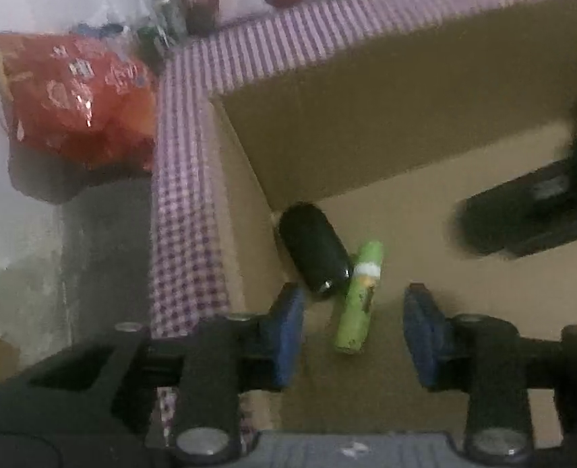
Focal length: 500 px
In this image, which is closer: the surface at 408,85 or the surface at 40,19? -> The surface at 408,85.
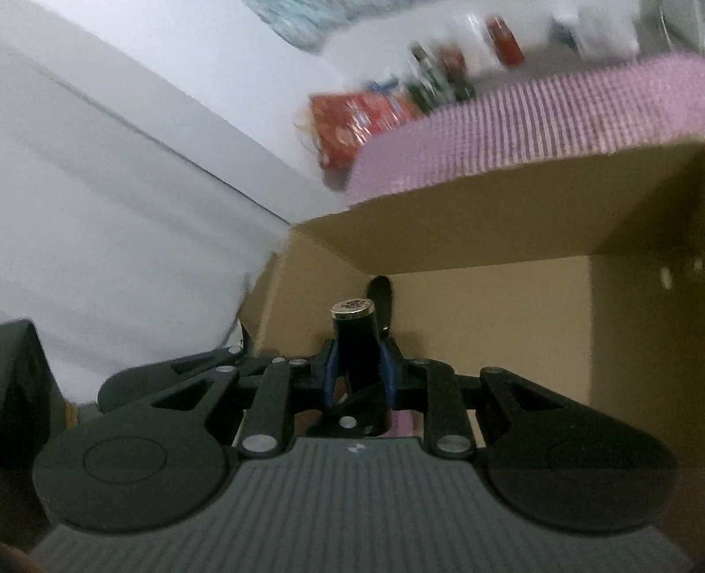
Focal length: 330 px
In this image, which is closer: the surface at 365,243 or the surface at 305,155? -> The surface at 365,243.
